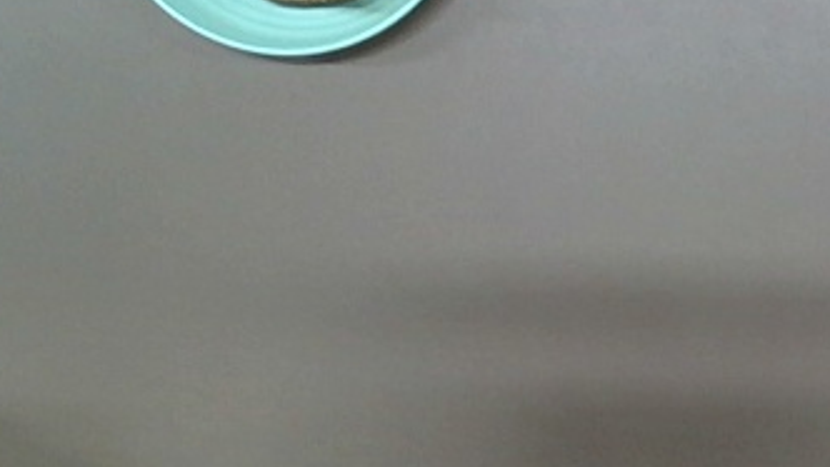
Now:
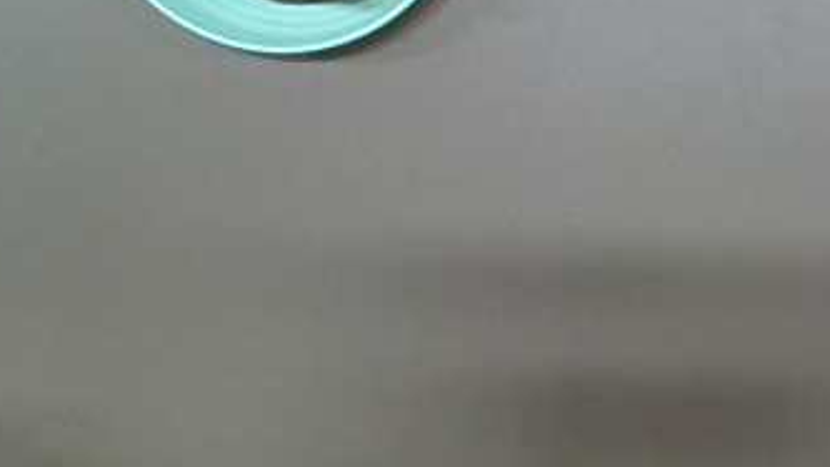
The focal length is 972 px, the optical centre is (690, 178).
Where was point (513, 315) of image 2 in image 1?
[513, 311]
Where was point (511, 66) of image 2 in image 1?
[511, 67]
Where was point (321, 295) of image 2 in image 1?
[325, 292]
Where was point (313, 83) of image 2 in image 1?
[318, 85]
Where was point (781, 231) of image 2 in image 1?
[774, 227]
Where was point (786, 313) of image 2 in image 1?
[780, 307]
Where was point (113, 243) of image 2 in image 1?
[123, 242]
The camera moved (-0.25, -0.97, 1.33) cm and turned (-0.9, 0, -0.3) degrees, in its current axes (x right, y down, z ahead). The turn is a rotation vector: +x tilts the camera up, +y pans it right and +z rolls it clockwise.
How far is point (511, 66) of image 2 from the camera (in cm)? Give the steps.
In image 1: (511, 67)
Lens distortion: small
Corrected for the turn = (511, 67) rotated by (0.9, 0, 0.3) degrees = (511, 51)
Parallax in y = 51 - 66 = -15 px
Pixels from centre = 51 - 178 = -127 px
Depth = (focal length * move down - pixels from centre * move ahead) / parallax = (972 * (-0.97) - (-127) * 1.33) / (-15) = (-942.84 - (-168.91)) / (-15) = -773.93 / (-15) = 51.6 cm
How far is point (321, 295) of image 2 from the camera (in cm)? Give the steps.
In image 1: (325, 292)
Lens distortion: small
Corrected for the turn = (325, 292) rotated by (0.9, 0, 0.3) degrees = (325, 275)
Parallax in y = 275 - 295 = -20 px
Pixels from centre = 275 - 178 = 97 px
Depth = (focal length * move down - pixels from centre * move ahead) / parallax = (972 * (-0.97) - 97 * 1.33) / (-20) = (-942.84 - 129.01) / (-20) = -1071.85 / (-20) = 53.6 cm
